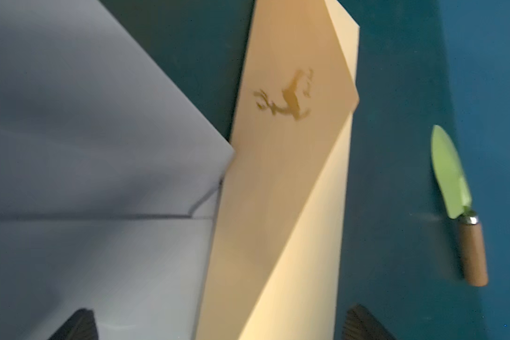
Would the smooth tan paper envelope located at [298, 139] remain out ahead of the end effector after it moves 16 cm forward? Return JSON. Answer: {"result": false}
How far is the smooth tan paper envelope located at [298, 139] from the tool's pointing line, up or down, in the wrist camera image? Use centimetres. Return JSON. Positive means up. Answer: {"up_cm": 1.9}
